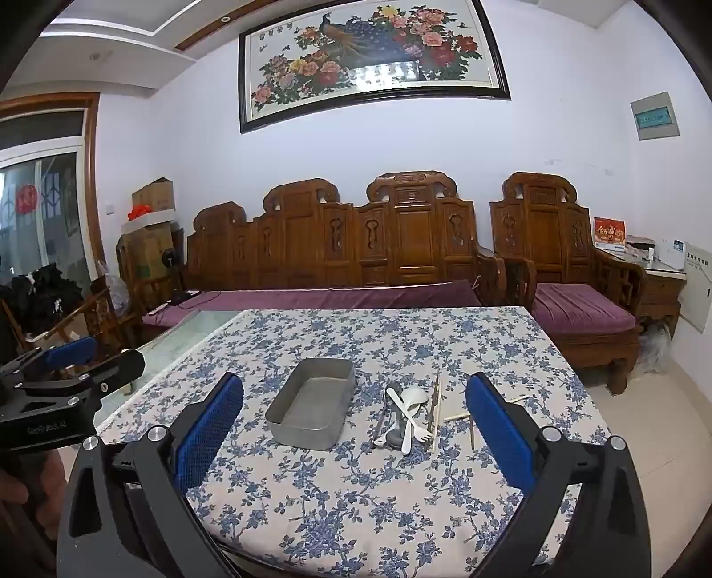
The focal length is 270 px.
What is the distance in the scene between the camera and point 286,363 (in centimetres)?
67.3

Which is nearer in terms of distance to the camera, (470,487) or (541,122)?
(470,487)

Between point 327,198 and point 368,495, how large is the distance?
1.581 metres

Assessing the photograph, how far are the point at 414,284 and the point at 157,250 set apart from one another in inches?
74.83

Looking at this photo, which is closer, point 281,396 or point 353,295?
point 281,396

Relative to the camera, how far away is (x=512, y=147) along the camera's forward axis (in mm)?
1230

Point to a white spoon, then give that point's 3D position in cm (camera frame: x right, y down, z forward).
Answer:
[411, 398], at (10.7, 18.4, 48.5)

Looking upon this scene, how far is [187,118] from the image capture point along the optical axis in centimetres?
161.2

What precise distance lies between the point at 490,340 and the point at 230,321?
89.3 centimetres

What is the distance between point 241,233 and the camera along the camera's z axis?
177.6 cm

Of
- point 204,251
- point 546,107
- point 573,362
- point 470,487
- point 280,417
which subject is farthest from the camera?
point 204,251

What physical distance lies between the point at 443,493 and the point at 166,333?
1.091 meters

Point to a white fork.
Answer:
(411, 422)

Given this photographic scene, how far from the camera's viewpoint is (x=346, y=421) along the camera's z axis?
467mm

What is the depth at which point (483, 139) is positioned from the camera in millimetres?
1268

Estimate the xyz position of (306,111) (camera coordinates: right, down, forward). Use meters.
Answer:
(-0.309, -1.210, 1.441)

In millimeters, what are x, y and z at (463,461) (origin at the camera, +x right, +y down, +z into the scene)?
(166, 247, 343)

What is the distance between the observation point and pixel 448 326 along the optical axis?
770 mm

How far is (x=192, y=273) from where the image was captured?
1926 mm
